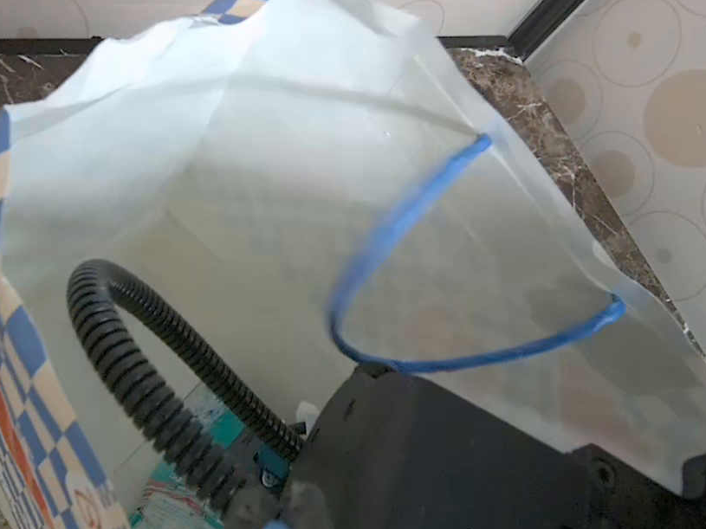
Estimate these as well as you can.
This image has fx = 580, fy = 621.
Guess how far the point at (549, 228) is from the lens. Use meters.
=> 0.275m
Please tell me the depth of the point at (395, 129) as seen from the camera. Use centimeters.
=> 28.9cm
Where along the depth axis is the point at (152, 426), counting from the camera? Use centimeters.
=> 12.5cm
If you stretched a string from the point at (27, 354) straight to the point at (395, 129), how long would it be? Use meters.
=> 0.202m
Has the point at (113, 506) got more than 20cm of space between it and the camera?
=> no
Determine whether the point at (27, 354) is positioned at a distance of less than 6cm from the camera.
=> no
